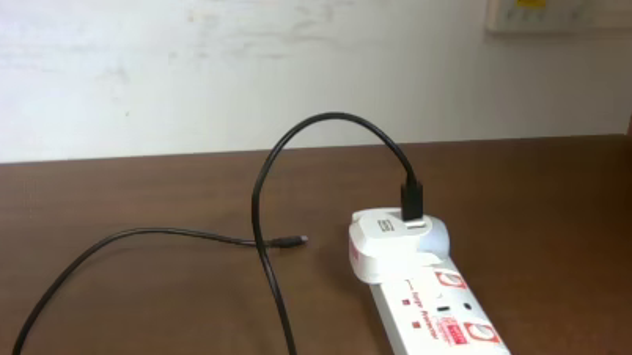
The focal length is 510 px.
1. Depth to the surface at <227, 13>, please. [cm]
approximately 56.0 centimetres
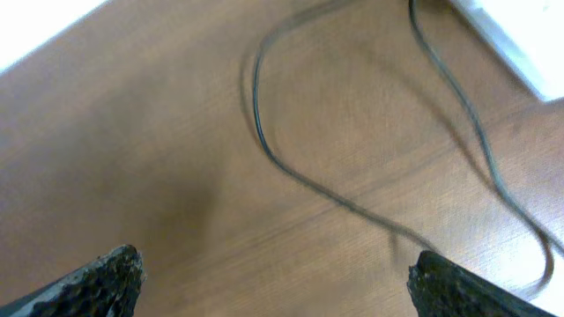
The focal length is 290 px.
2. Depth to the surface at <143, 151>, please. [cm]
approximately 33.3 centimetres
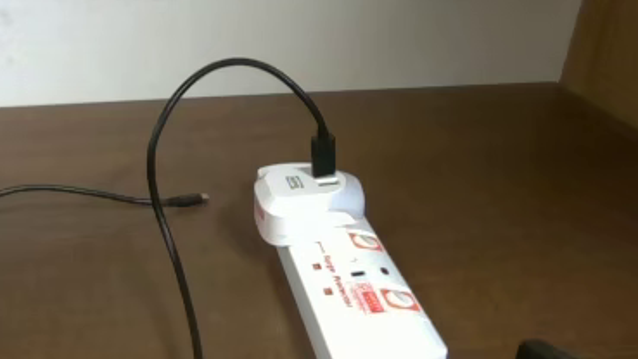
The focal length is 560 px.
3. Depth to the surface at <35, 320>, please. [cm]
approximately 31.6 centimetres
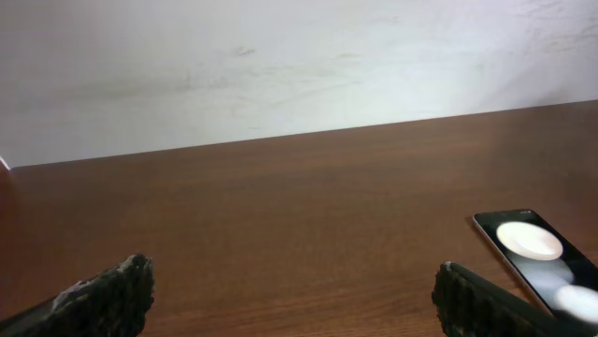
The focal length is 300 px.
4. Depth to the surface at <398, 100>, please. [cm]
approximately 61.2 centimetres
